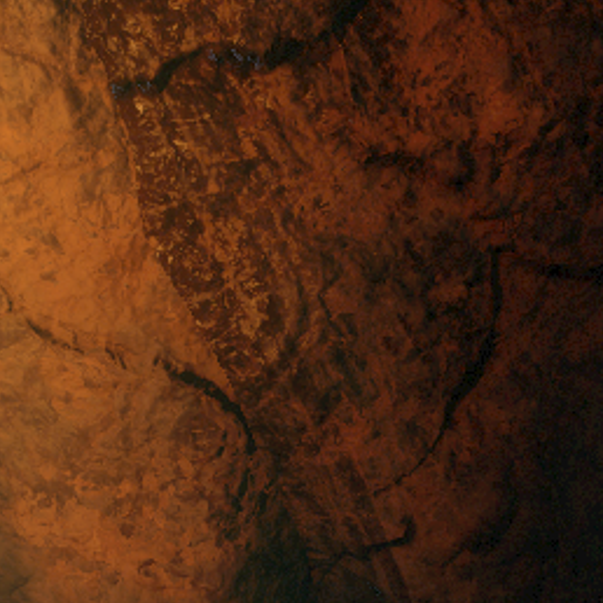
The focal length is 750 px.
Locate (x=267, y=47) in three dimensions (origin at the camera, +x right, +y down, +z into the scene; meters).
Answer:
(-0.16, -1.11, 3.43)

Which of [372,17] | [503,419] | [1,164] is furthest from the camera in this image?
[503,419]

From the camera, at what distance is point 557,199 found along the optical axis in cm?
374

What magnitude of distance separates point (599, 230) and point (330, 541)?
216 centimetres

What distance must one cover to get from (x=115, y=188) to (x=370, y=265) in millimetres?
1311

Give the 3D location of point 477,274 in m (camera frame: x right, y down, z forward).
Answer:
(0.88, -0.12, 3.83)

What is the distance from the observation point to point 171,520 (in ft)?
13.1

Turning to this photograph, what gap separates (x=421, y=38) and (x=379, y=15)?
8.5 inches

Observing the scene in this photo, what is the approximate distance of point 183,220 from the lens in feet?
12.0

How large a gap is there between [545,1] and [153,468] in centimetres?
295

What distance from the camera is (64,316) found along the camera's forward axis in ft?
12.9

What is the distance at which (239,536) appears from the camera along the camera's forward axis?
13.1 ft

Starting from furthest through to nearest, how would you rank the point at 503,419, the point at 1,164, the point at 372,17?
the point at 503,419
the point at 1,164
the point at 372,17

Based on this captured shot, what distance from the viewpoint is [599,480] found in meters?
3.99

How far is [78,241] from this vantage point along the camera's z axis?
3.78 meters

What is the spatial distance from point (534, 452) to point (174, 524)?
1959 millimetres

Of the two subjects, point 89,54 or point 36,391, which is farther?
point 36,391

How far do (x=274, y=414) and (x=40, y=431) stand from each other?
1373 mm

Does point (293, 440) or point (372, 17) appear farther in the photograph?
point (293, 440)

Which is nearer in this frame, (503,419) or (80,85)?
(80,85)

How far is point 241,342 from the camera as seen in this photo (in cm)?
377

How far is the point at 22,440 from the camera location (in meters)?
4.20

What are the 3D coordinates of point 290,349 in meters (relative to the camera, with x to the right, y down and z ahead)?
(-0.06, 0.25, 3.73)
